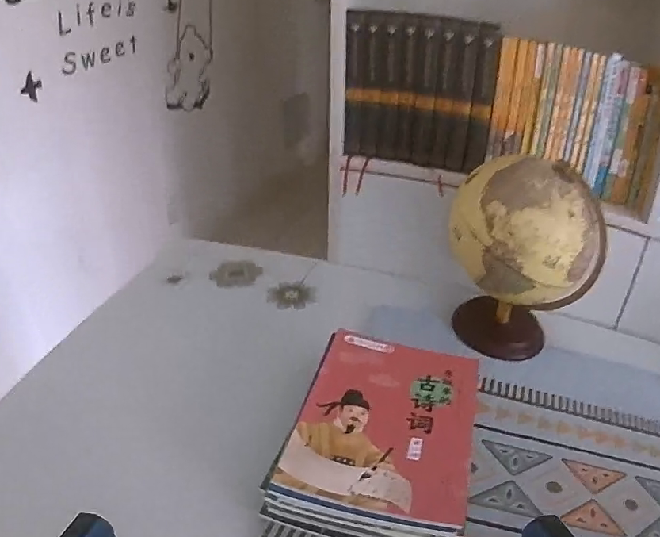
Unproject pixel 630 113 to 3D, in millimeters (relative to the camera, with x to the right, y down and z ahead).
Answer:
(435, -254, 600)

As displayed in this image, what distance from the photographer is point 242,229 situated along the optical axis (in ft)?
8.83

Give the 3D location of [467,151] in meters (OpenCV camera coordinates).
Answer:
(0.199, -0.178, 0.690)

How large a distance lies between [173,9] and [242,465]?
2.04 metres

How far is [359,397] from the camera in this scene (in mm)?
469

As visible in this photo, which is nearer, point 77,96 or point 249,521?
point 249,521

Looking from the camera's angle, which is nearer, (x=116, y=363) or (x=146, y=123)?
(x=116, y=363)

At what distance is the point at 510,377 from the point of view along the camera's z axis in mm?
588

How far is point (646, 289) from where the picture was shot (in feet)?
2.16

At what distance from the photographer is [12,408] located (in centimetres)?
51.4

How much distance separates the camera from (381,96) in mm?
695

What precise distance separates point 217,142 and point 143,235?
0.70 meters

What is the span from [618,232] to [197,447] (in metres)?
0.65

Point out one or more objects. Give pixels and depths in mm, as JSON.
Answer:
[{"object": "top book", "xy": [383, 439], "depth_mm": 423}, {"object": "yellowed globe", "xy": [527, 234], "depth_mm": 510}]

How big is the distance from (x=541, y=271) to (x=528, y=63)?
0.33 meters

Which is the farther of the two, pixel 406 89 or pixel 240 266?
pixel 240 266

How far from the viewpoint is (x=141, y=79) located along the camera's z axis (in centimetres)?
179.5

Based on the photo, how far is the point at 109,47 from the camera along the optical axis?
5.171ft
